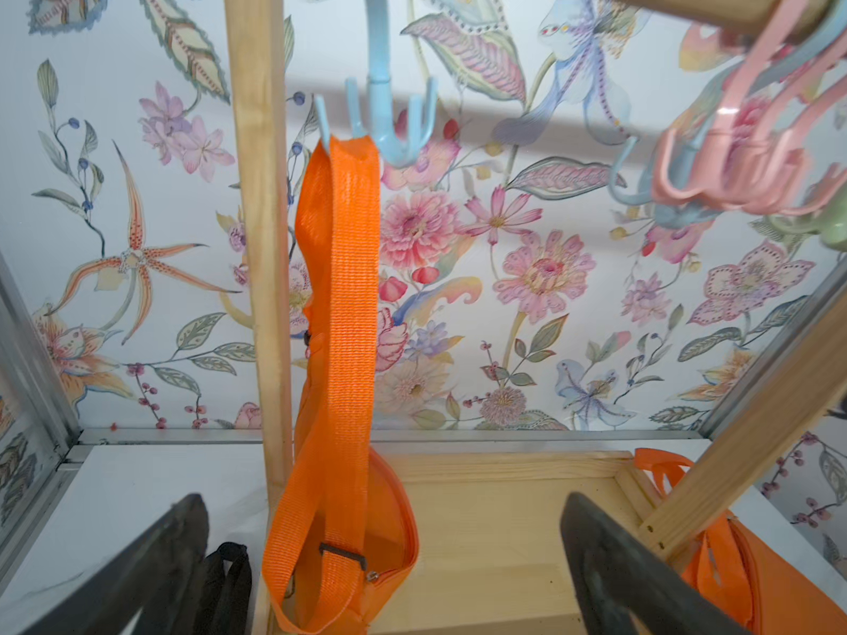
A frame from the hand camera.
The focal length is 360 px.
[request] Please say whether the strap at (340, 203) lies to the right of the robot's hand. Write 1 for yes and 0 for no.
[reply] 0
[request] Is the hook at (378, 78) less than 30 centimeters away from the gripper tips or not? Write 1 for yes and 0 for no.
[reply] 1
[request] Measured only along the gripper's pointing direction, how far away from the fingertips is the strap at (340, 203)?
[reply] Approx. 11.4 centimeters.
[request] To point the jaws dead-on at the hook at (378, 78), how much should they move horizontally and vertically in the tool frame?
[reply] 0.3 centimeters left; 10.3 centimeters up.
